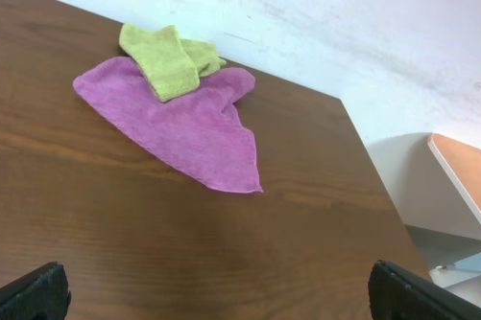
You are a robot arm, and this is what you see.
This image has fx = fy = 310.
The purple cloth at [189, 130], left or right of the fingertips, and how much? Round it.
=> I'd say 4 cm to the left.
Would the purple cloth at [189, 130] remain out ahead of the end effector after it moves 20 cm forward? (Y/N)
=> Y
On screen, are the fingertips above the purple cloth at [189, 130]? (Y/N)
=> N.
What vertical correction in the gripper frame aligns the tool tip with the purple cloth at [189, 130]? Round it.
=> The gripper should go 7 cm down.
